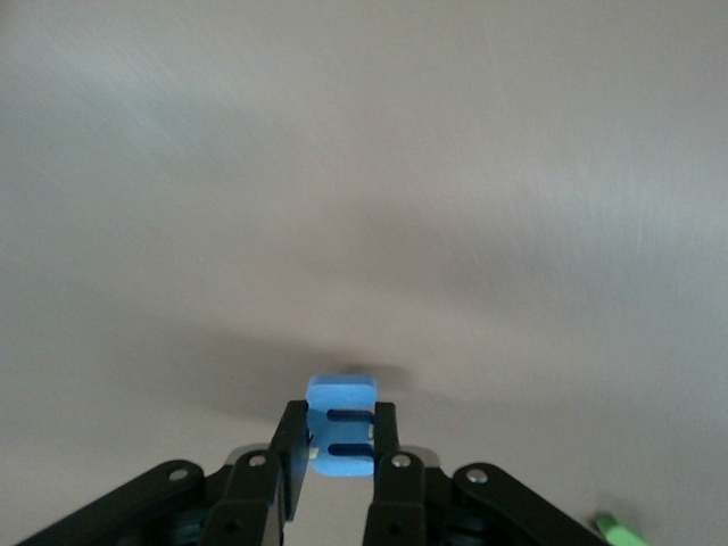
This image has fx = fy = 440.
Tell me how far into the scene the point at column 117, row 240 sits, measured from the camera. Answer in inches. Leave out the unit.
6.5
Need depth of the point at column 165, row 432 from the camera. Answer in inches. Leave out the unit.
7.2
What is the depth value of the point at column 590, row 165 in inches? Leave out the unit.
6.2
